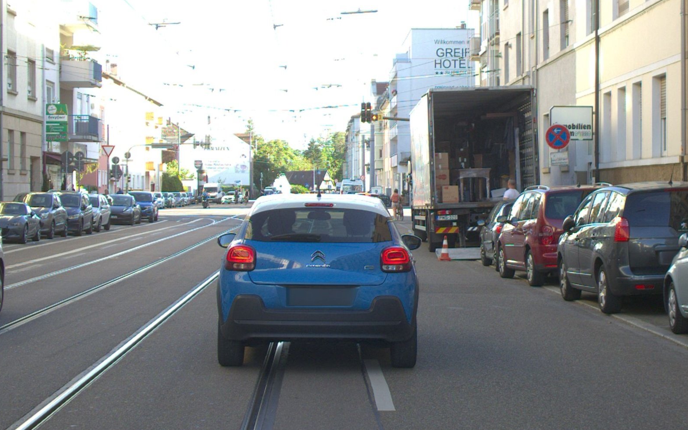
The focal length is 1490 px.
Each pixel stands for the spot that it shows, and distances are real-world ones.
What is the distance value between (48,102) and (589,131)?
109 feet

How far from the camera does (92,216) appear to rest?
53812 millimetres

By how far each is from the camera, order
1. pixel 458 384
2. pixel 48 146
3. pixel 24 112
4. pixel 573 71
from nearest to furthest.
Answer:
pixel 458 384 < pixel 573 71 < pixel 24 112 < pixel 48 146

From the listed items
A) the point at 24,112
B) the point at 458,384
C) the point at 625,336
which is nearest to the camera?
the point at 458,384

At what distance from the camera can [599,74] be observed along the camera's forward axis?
134 ft

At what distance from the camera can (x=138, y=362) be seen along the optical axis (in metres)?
13.0

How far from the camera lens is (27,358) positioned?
527 inches

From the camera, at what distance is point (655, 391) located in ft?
37.2

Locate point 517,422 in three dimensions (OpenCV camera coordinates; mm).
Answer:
(1151, 1362, 9855)

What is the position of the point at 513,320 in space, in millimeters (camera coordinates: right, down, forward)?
(1983, 1222, 17399)

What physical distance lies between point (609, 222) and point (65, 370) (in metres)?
8.93

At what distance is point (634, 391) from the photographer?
1135cm

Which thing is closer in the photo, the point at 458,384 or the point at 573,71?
the point at 458,384

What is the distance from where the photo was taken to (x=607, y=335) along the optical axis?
1567cm

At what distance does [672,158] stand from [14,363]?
2155 cm

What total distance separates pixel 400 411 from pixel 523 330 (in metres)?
6.14

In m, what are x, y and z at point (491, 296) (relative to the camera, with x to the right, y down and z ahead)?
(2.14, 1.16, 21.47)

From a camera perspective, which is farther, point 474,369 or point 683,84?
point 683,84

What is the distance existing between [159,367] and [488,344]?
372 centimetres

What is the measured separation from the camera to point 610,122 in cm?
3952

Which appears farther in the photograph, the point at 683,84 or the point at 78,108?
the point at 78,108

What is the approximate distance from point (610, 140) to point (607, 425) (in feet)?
98.8

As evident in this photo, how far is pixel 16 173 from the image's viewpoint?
59.2m
